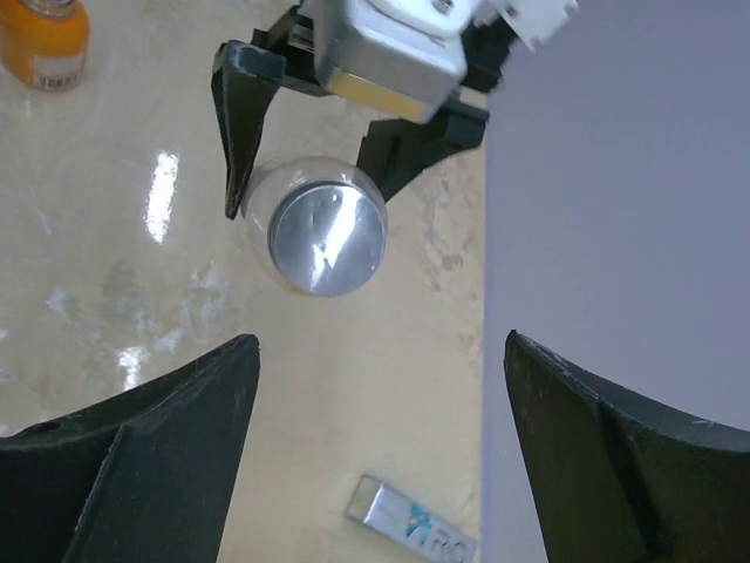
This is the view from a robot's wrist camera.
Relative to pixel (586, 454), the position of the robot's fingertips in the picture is higher.
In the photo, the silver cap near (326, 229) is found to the left of the gripper.
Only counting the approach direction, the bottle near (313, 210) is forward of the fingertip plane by 7 centimeters.
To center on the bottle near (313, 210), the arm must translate left.
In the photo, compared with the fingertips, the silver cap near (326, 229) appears higher.
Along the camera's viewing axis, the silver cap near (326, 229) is 21 centimeters out.
